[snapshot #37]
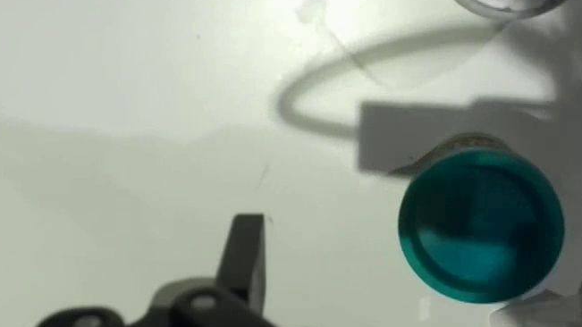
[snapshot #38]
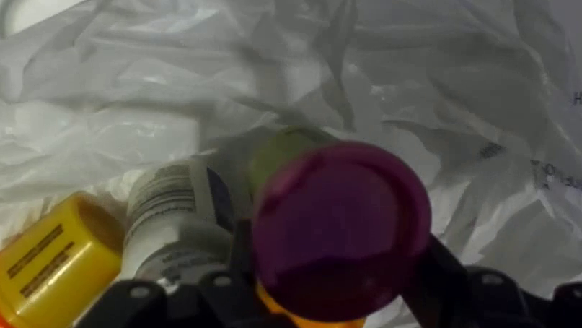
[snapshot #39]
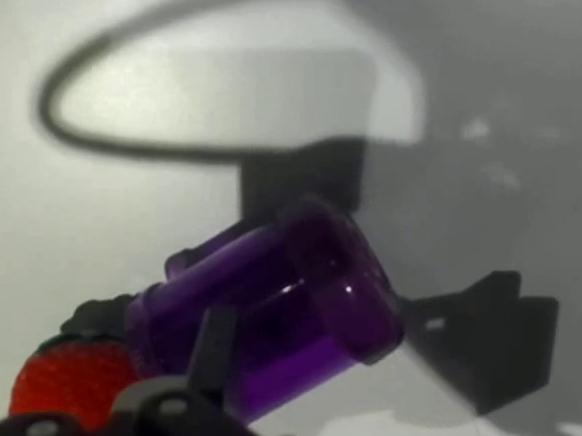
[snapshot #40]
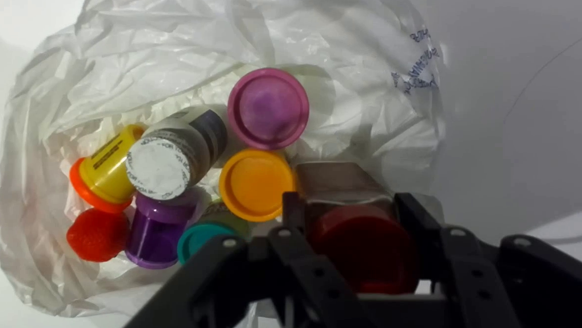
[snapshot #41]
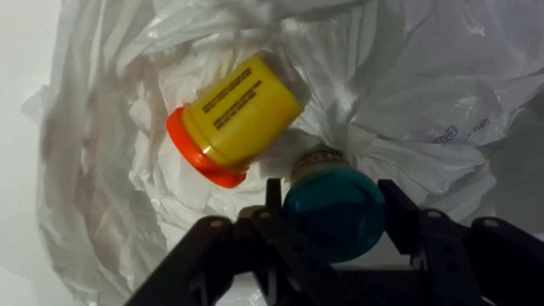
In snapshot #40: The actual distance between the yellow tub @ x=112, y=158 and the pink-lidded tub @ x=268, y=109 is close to 12.1 cm.
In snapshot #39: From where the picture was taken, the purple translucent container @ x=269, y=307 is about 17.0 cm away.
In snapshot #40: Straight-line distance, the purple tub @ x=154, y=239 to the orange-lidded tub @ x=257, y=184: 10.1 cm.
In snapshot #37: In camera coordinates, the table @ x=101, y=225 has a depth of 30.6 cm.
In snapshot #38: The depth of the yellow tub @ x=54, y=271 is 20.1 cm.
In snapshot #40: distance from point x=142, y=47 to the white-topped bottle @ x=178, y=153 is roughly 8.4 cm
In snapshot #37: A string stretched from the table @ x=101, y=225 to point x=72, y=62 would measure 7.5 cm.
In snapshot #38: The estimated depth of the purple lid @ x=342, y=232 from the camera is 15.3 cm.
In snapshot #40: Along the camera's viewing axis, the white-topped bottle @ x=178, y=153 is 20.4 cm out.
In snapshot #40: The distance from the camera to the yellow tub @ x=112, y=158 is 25.6 cm.
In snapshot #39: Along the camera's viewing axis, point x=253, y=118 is 19.6 cm out.
